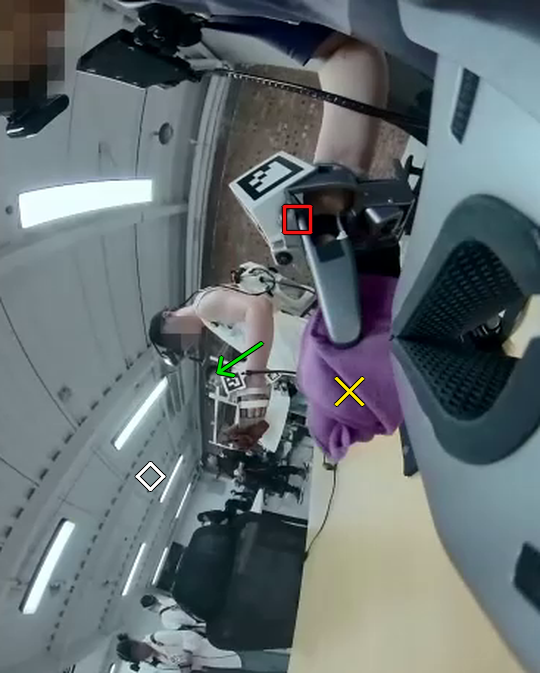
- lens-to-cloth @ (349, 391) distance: 147 millimetres.
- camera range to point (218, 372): 2379 millimetres.
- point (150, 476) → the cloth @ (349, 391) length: 5375 millimetres.
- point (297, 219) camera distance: 159 millimetres.
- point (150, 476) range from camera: 3904 millimetres.
